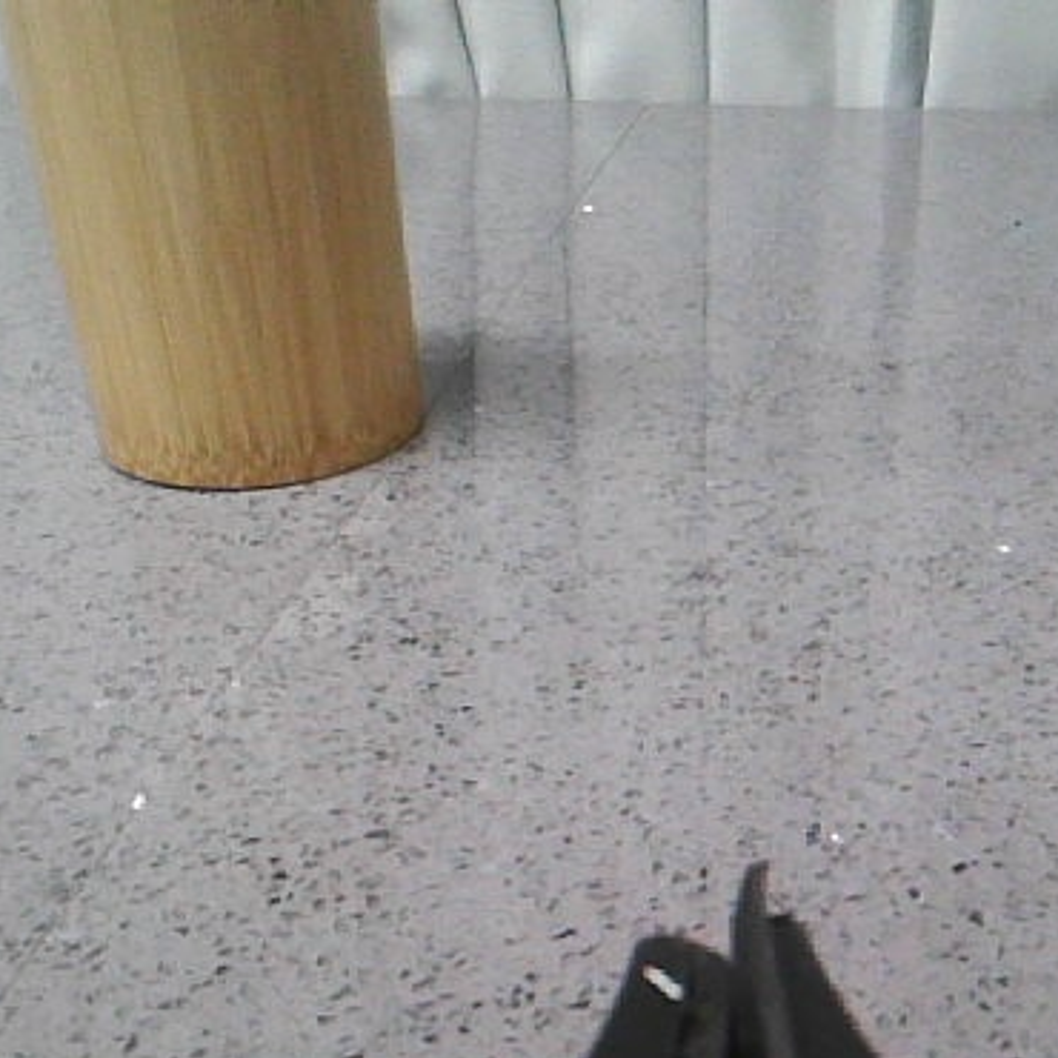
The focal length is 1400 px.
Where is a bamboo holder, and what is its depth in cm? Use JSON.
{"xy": [224, 233], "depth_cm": 30.5}
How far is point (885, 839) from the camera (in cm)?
22.6
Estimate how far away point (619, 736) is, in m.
0.250
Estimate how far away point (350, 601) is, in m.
0.291
